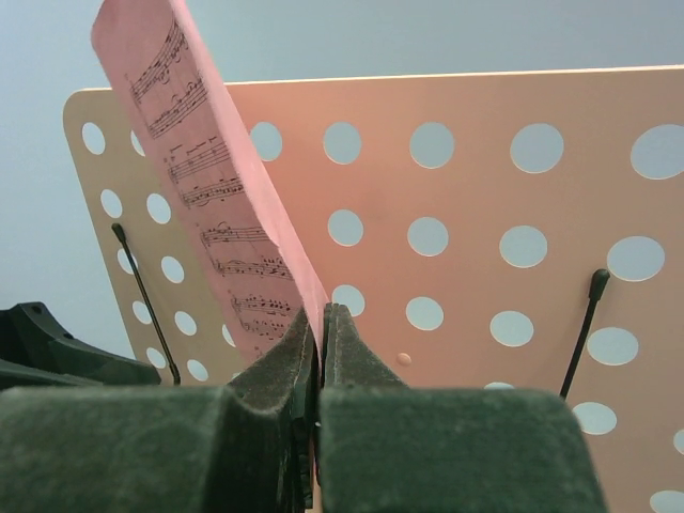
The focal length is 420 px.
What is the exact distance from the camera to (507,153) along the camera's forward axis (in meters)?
0.17

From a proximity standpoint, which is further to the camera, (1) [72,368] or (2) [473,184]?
(1) [72,368]

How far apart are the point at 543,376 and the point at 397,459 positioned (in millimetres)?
207

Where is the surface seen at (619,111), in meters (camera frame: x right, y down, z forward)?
(0.102, -0.055, 0.154)

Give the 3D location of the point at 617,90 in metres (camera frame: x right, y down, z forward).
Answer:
(0.100, -0.062, 0.152)

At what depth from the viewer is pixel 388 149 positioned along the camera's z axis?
0.634ft

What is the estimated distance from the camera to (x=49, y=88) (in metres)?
0.55

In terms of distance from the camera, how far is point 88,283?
754mm

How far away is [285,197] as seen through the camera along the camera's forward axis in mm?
224

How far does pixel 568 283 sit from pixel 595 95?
7.9 cm

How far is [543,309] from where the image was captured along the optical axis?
7.67 inches

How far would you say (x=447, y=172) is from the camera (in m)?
0.19

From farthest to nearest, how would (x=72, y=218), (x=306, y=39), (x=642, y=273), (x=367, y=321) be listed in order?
(x=72, y=218) > (x=306, y=39) > (x=367, y=321) > (x=642, y=273)

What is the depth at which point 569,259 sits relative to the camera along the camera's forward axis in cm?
18.2

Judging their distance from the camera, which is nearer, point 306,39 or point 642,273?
point 642,273

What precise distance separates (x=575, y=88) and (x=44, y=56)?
633 millimetres

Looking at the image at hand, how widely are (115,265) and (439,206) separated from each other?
24.2cm
